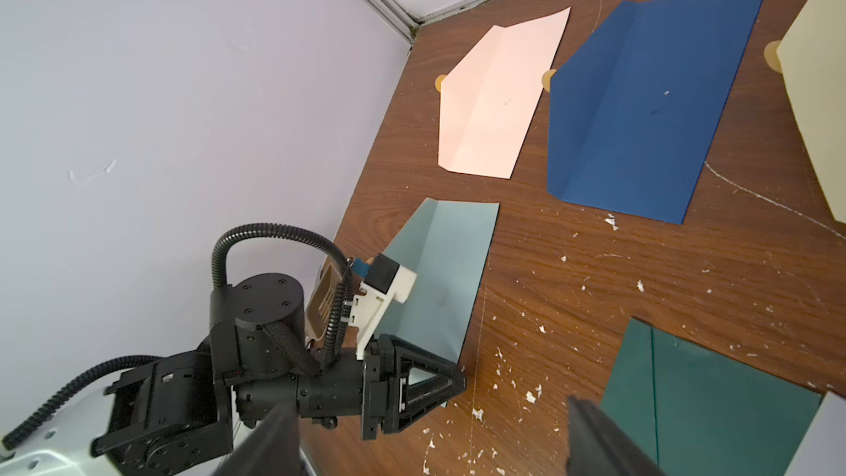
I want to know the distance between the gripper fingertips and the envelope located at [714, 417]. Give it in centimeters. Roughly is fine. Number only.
27
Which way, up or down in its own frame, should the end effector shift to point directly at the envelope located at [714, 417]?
down
